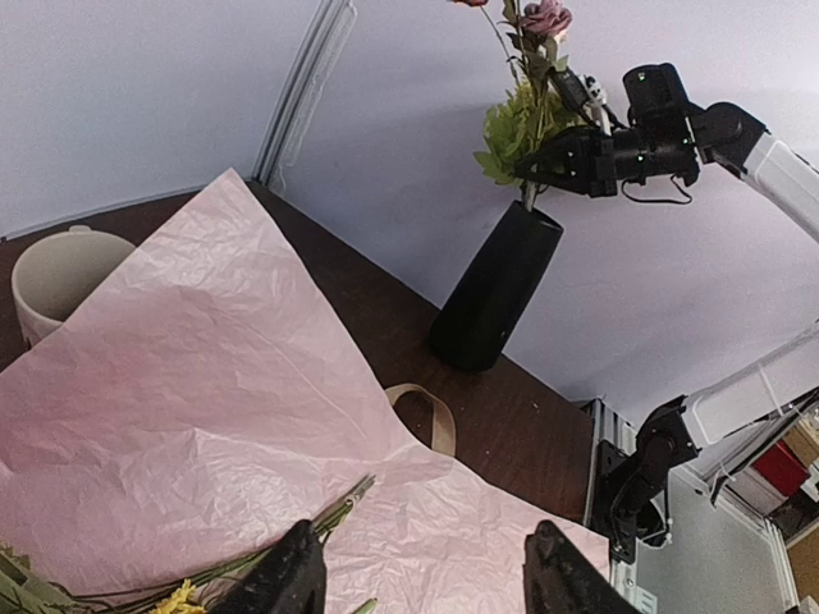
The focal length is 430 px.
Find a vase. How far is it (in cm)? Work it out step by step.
Position in the image: (474, 326)
Endpoints: (450, 366), (542, 213)
Size in the image = √((542 − 450)² + (366 − 213)²) = 179 px
Real size ≈ 21.8 cm
Depth = focal length × real size / size in the image = 430 × 21.8 / 179 = 52.4 cm
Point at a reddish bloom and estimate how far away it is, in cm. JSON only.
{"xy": [547, 18], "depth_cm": 33.5}
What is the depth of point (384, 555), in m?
0.30
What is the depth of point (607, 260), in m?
0.59
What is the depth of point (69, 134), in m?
0.36
